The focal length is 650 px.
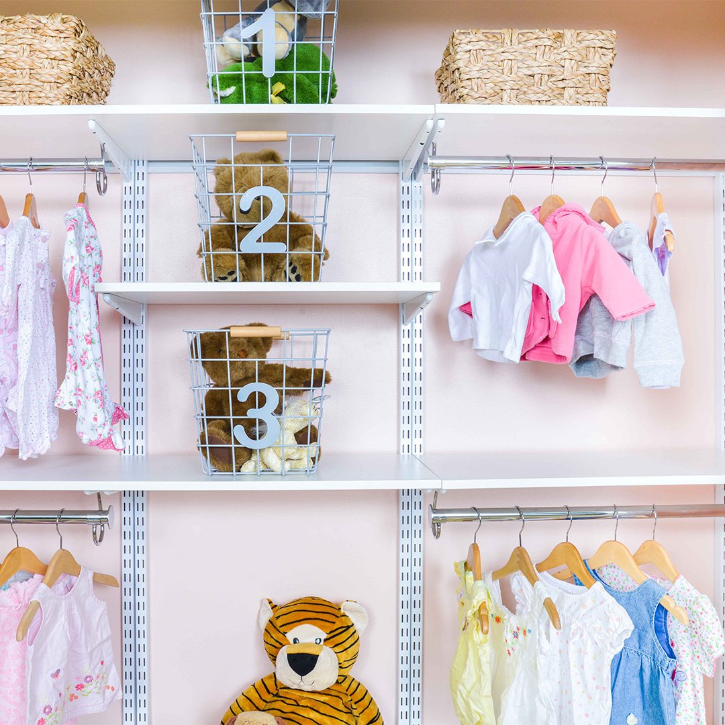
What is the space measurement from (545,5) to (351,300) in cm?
85

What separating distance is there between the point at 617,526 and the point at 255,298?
39.4 inches

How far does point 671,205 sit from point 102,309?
1.40m

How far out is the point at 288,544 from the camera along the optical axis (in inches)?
61.3

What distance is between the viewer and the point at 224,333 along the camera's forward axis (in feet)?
4.35

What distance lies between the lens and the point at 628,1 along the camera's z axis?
5.15 ft

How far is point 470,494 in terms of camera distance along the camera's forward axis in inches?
62.1

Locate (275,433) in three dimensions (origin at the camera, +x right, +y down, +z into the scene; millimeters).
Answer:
(-167, 138, 1251)

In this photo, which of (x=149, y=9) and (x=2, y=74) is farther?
(x=149, y=9)

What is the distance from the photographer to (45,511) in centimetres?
140

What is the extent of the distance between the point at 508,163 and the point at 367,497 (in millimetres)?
827

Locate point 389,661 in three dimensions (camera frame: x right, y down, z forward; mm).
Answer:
(64, 718, 1561)

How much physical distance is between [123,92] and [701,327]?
4.97 feet

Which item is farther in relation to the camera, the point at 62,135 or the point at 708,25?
the point at 708,25

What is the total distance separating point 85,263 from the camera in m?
1.30

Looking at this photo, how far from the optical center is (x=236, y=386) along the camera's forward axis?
1.32 m

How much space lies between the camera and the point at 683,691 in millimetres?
1227

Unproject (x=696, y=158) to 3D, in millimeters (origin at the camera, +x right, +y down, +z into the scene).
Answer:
(786, -481, 1530)

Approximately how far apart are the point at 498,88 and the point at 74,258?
0.89 m

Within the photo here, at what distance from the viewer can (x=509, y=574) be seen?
4.74 ft

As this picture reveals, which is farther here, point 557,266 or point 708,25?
point 708,25
